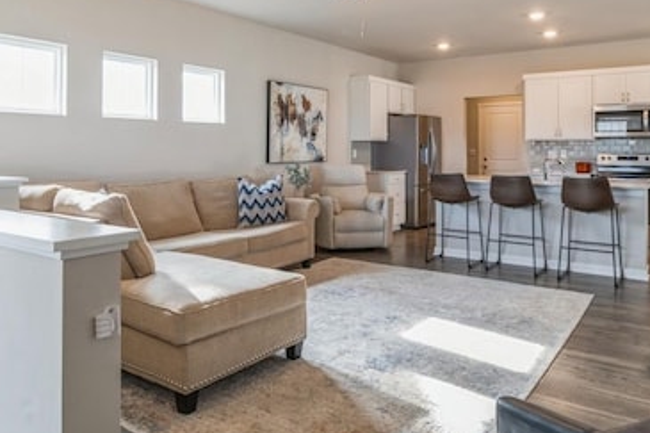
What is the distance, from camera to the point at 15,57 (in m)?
3.92

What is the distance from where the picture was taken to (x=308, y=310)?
162 inches

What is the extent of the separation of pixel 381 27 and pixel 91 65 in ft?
10.9

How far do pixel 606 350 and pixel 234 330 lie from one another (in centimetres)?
229

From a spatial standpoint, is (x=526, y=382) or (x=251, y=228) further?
(x=251, y=228)

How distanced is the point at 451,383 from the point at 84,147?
3.33 metres

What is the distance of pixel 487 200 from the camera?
5.90 metres

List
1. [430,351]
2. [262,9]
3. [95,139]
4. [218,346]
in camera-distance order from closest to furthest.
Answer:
[218,346]
[430,351]
[95,139]
[262,9]

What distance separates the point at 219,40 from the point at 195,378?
3894mm

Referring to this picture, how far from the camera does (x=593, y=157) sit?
23.5 feet

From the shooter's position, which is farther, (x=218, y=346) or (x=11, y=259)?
(x=218, y=346)

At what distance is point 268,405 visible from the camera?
107 inches

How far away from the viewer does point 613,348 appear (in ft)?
11.5

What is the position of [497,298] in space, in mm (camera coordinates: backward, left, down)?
(-4489, -1390, 642)

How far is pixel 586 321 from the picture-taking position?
13.1ft

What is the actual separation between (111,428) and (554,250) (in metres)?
5.15

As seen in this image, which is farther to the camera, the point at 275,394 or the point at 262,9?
the point at 262,9

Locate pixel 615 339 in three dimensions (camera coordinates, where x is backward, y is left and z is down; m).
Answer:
(-3.65, -1.88, 0.78)

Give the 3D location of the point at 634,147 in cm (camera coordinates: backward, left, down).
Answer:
(-688, -393, -90)

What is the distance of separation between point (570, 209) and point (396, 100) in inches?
139

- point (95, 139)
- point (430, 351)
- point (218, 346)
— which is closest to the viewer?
point (218, 346)

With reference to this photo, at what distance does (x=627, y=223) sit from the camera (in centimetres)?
516

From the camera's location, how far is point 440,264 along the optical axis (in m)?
5.72
